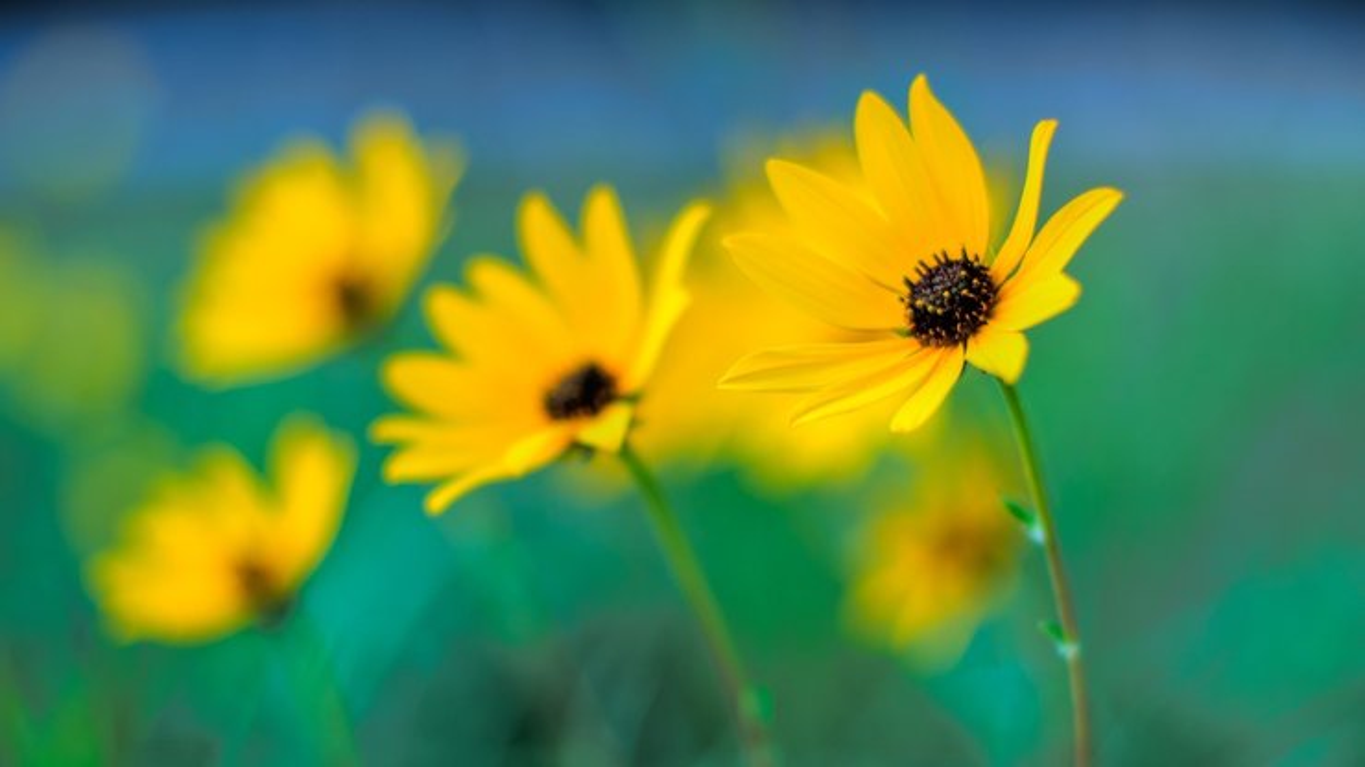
(1) How far should the jaws open to grab the yellow flower located at [910, 268]? No need to be exact.
Solution: 6 cm.
(2) What distance separates the flower disc florets located at [949, 299] from the flower petal located at [814, 365]? No need to be exact.
Solution: 2 cm.
